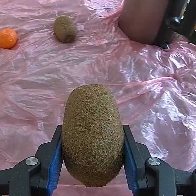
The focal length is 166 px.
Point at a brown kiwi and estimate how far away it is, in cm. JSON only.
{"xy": [92, 134], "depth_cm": 9.0}
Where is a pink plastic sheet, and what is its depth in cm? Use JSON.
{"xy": [42, 72], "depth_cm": 26.5}
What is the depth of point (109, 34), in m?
0.338
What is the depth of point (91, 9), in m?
0.359
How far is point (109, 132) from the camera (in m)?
0.093
